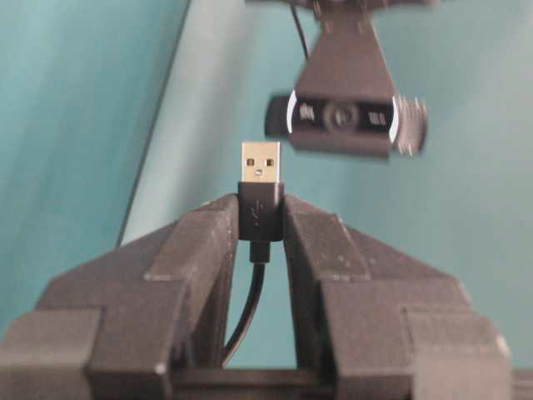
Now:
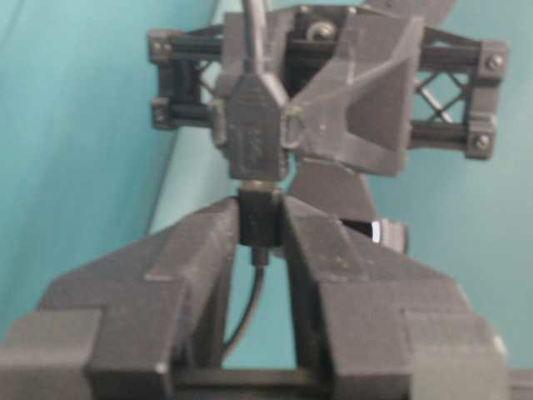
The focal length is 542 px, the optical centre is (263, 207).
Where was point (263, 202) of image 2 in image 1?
moved
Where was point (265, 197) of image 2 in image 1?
moved
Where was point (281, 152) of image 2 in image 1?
moved
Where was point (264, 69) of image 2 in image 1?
out of view
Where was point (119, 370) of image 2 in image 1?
on the gripper
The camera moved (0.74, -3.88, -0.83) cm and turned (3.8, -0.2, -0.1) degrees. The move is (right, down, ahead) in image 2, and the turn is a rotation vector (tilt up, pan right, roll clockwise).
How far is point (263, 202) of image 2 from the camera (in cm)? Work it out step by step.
Same point in image 1: it moved, so can't triangulate
Depth ≈ 15.5 cm
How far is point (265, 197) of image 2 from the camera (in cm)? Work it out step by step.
Same point in image 1: it moved, so can't triangulate
Depth ≈ 15.5 cm
